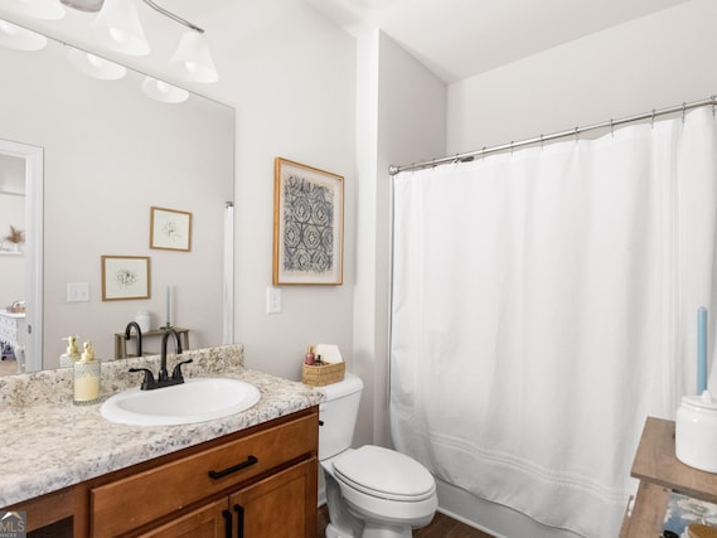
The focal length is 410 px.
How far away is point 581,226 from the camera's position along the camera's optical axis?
1.71 m

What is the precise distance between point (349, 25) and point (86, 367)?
2.03 metres

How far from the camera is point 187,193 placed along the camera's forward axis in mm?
1572

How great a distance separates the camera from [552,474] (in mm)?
1766

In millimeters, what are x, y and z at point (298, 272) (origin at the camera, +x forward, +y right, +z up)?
(1976, -296, -19)

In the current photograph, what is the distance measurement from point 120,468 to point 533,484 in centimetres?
168

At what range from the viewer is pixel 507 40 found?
2.28 meters

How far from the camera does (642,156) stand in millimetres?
1568

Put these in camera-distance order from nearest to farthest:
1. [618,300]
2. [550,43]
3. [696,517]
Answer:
[696,517] → [618,300] → [550,43]

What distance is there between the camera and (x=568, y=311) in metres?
1.73

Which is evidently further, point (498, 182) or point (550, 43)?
point (550, 43)

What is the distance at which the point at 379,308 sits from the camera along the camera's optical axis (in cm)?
227

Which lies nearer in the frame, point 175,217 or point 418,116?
point 175,217

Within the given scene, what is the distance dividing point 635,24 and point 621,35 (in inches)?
2.7

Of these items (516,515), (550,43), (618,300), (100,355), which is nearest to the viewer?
(100,355)

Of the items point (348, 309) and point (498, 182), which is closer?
point (498, 182)

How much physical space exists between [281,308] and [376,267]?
58 cm

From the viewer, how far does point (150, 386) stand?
1.33 metres

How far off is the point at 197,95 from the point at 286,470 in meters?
1.41

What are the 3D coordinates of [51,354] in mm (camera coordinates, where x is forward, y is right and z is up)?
(1242, -955, -266)

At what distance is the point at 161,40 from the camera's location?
1.46m

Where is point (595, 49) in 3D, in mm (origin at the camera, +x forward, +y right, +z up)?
(2227, 1274, 1181)

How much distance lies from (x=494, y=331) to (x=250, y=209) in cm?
125
